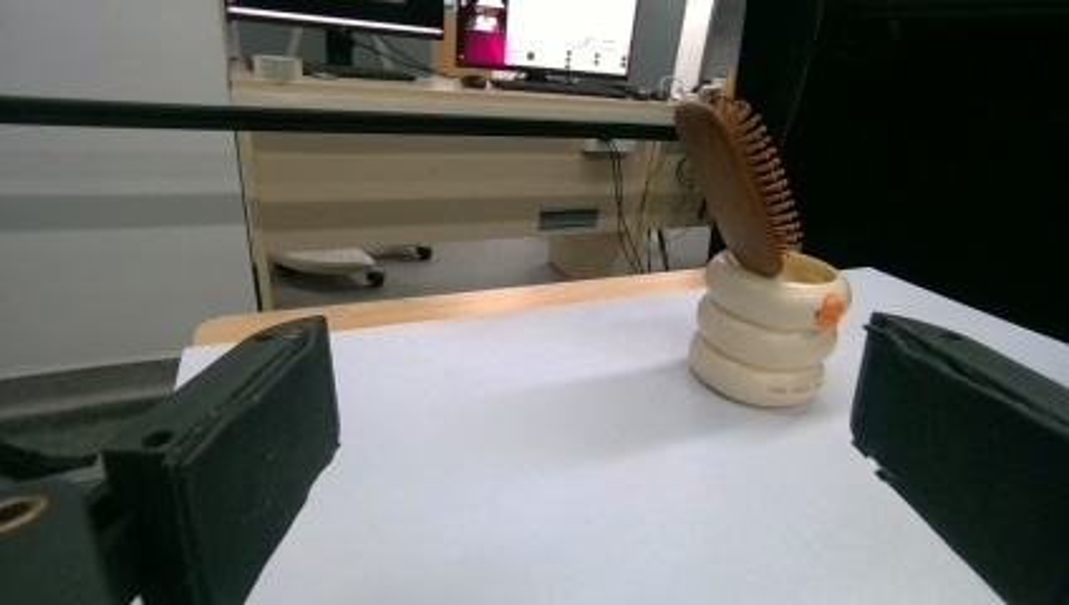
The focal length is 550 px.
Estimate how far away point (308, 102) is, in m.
1.242
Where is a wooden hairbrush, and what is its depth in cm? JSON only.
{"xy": [732, 155], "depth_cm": 32.6}
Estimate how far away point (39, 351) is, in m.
1.245
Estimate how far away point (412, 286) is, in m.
2.029
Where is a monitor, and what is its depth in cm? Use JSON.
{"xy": [543, 39], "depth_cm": 177.6}
